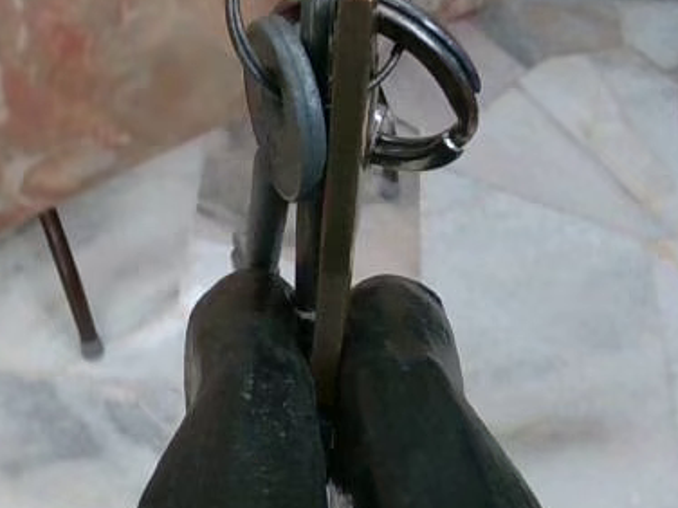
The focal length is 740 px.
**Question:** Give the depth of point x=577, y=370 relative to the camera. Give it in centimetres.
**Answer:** It's about 92.3 centimetres away.

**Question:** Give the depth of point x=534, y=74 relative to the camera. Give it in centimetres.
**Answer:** It's about 119.9 centimetres away.

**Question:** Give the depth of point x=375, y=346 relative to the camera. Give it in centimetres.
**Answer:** It's about 7.7 centimetres away.

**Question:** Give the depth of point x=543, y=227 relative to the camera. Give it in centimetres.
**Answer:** It's about 103.4 centimetres away.

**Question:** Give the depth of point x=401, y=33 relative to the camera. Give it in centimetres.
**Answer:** It's about 8.1 centimetres away.

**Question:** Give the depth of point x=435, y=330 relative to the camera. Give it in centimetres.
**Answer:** It's about 8.4 centimetres away.

